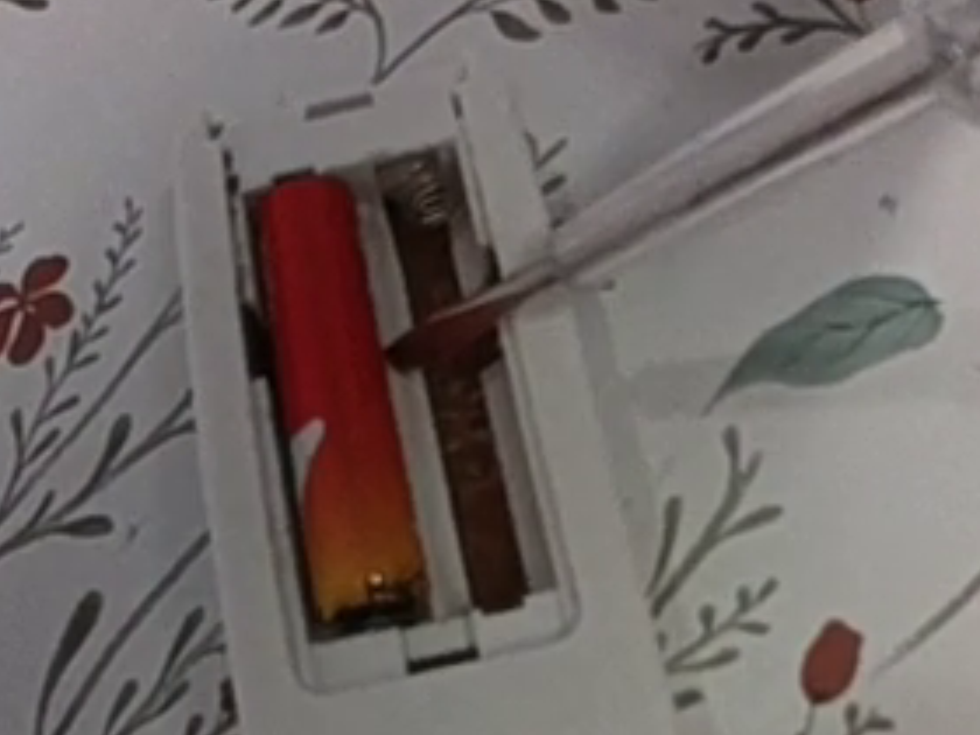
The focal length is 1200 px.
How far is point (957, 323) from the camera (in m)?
0.12
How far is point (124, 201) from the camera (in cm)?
13.4
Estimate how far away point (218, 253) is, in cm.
11.0
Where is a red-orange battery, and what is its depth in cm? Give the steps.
Pixel: (362, 558)
Opposite edges: (280, 409), (391, 392)
Size in pixels = √((391 - 280)² + (409 - 392)²) = 112 px
Real size ≈ 1.0 cm
Distance = focal length × real size / size in pixels = 1200 × 1.0 / 112 = 10.7 cm
